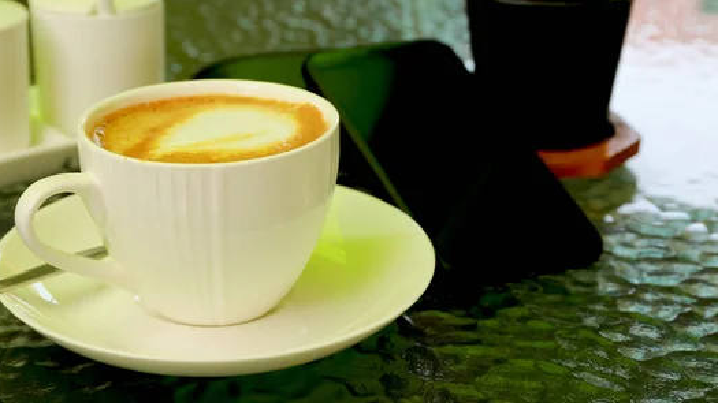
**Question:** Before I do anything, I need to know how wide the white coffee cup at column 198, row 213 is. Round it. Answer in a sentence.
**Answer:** A grasp on the white coffee cup at column 198, row 213 requires a jaw opening of about 3in.

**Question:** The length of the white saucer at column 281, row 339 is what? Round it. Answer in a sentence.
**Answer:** Measured along its longest side, the white saucer at column 281, row 339 is about 6in.

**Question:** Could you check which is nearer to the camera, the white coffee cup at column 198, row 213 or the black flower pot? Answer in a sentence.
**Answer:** Between the white coffee cup at column 198, row 213 and the black flower pot, the one closer to the camera is the white coffee cup.

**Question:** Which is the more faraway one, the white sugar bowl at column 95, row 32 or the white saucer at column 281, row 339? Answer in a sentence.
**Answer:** In terms of distance to the camera, between the white sugar bowl at column 95, row 32 and the white saucer at column 281, row 339 the larger belongs to the white sugar bowl.

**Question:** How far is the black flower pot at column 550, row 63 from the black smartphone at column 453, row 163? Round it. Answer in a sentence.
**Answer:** Measured in 3D, the distance from the black flower pot at column 550, row 63 to the black smartphone at column 453, row 163 is 3in.

